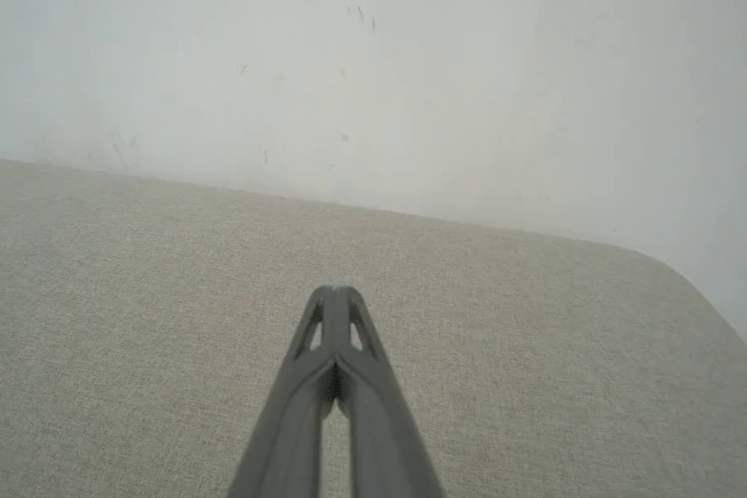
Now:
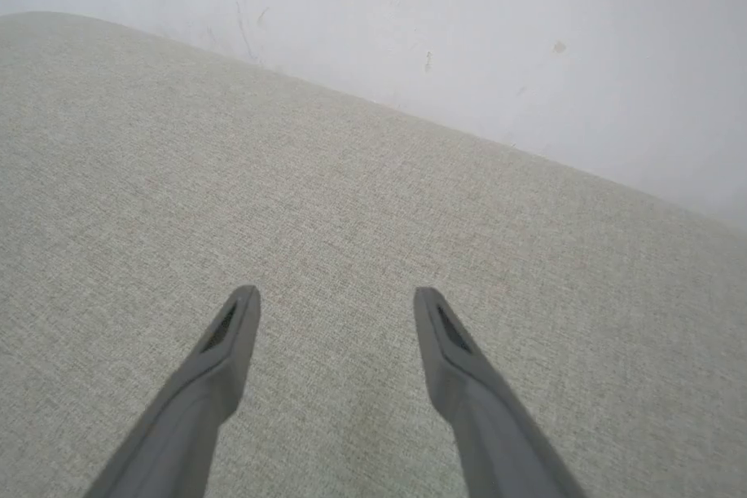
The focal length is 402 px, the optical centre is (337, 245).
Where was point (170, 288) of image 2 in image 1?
[122, 307]
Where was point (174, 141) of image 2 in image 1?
[97, 232]
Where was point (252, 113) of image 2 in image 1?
[147, 207]
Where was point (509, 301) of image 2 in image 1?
[320, 276]
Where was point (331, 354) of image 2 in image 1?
[225, 317]
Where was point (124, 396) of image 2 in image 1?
[110, 361]
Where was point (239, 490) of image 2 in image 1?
[187, 381]
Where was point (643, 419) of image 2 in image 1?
[389, 311]
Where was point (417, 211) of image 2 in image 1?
[265, 244]
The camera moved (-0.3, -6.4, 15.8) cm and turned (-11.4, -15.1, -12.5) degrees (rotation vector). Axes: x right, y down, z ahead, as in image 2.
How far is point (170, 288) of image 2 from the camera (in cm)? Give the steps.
In image 1: (122, 307)
Lens distortion: small
With the camera's turn undone = (122, 307) rotated by (11.4, 15.1, 12.5) degrees = (244, 192)
Parallax in y = 192 - 288 = -96 px
Pixels from centre = 192 - 245 = -53 px
Depth = (focal length * move down - pixels from centre * move ahead) / parallax = (402 * (-6.4) - (-53) * 15.8) / (-96) = (-2572.8 - (-837.4)) / (-96) = -1735.4 / (-96) = 18.1 cm
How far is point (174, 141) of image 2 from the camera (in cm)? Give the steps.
In image 1: (97, 232)
Lens distortion: small
With the camera's turn undone = (97, 232) rotated by (11.4, 15.1, 12.5) degrees = (233, 119)
Parallax in x = 233 - 174 = 59 px
Pixels from centre = 233 - 337 = -104 px
Depth = (focal length * move right - pixels from centre * move ahead) / parallax = (402 * (-0.3) - (-104) * 15.8) / 59 = (-120.6 - (-1643.2)) / 59 = 1522.6 / 59 = 25.8 cm
